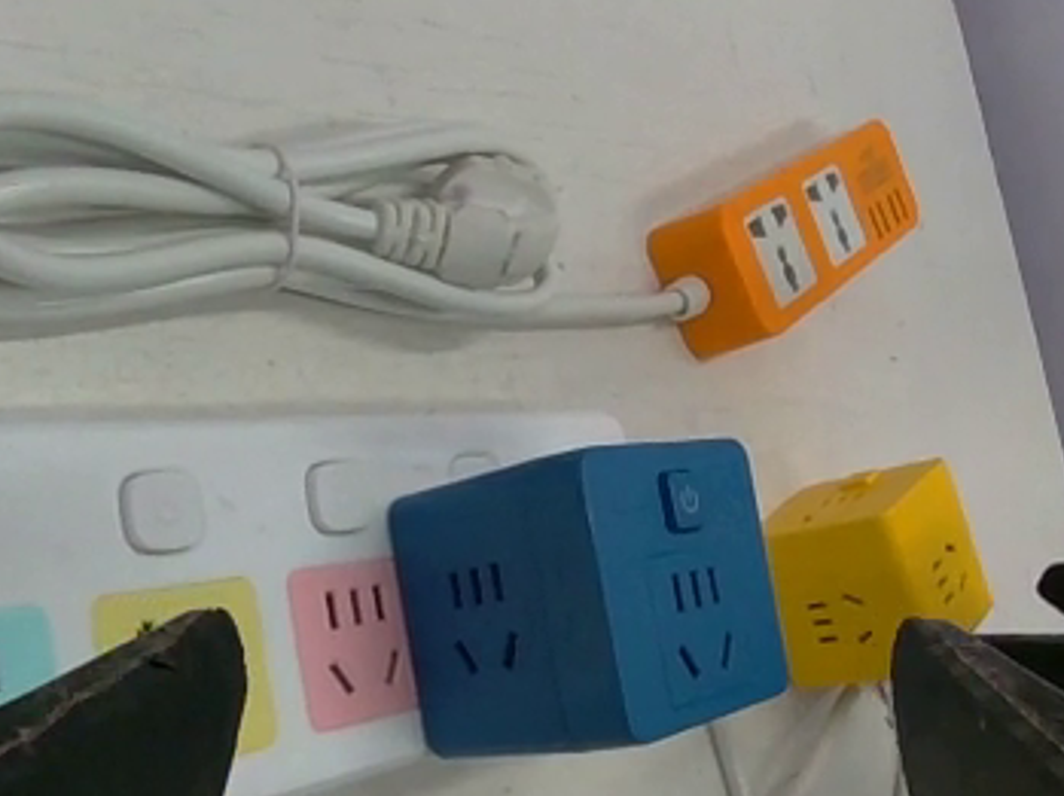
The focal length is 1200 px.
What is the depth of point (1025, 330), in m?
0.682
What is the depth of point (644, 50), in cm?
43.3
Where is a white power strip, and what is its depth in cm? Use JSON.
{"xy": [19, 513], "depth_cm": 20.5}
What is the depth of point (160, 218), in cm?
24.5
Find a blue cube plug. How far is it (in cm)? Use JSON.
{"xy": [583, 593], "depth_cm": 23.1}
